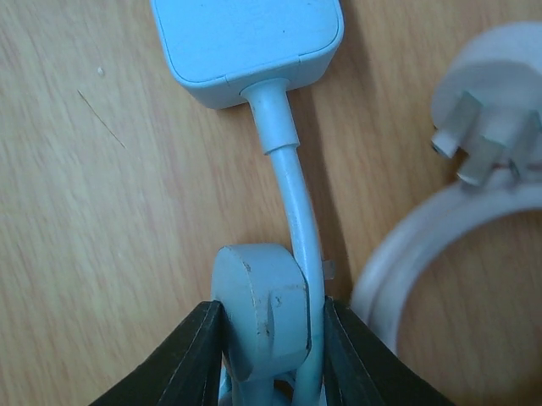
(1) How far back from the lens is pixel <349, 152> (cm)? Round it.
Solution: The depth of pixel <349, 152> is 11 cm.
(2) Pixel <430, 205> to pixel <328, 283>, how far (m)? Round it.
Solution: The direct distance between pixel <430, 205> and pixel <328, 283> works out to 0.04 m.
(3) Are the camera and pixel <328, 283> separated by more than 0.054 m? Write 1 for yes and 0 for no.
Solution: 1
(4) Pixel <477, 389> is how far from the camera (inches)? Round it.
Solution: The range from the camera to pixel <477, 389> is 4 in.
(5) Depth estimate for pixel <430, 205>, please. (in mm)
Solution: The camera is separated from pixel <430, 205> by 101 mm.
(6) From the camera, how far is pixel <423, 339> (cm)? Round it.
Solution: Pixel <423, 339> sits 11 cm from the camera.
